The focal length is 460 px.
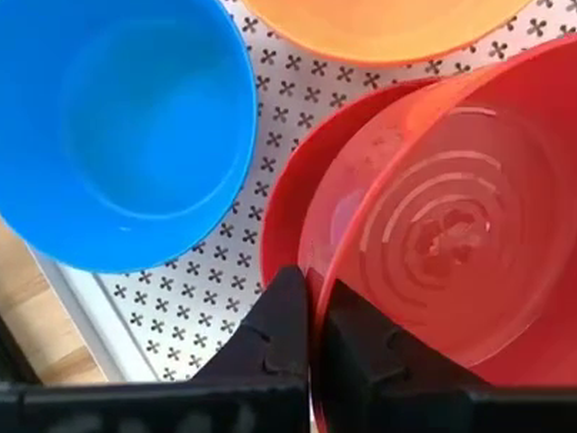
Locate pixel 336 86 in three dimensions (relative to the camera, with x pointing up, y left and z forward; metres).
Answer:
(0.055, -0.020, 0.196)

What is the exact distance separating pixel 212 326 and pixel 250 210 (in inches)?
2.34

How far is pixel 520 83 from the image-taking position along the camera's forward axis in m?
0.11

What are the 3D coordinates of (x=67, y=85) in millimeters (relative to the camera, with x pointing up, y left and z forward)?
(59, 100, 203)

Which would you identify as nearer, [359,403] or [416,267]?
[359,403]

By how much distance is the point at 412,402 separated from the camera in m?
0.05

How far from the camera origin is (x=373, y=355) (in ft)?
0.22

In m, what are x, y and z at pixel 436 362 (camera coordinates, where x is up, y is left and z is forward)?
(-0.020, -0.021, 0.066)

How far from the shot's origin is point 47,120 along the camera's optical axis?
7.90 inches

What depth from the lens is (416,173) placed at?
0.13 metres

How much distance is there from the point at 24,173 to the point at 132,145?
0.153ft

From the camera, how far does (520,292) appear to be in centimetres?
15.0

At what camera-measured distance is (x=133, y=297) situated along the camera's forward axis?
225 mm

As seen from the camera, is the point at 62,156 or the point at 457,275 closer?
the point at 457,275

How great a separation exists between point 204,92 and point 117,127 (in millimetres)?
45

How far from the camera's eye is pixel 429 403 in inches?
1.89

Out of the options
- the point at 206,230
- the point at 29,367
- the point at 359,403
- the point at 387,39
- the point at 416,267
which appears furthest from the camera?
the point at 29,367

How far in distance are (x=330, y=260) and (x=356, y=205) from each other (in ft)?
0.04

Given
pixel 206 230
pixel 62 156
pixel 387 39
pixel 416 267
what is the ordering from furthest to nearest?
pixel 62 156, pixel 387 39, pixel 206 230, pixel 416 267

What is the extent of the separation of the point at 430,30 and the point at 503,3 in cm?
3.6

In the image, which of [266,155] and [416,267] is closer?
[416,267]

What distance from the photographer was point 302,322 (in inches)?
3.04
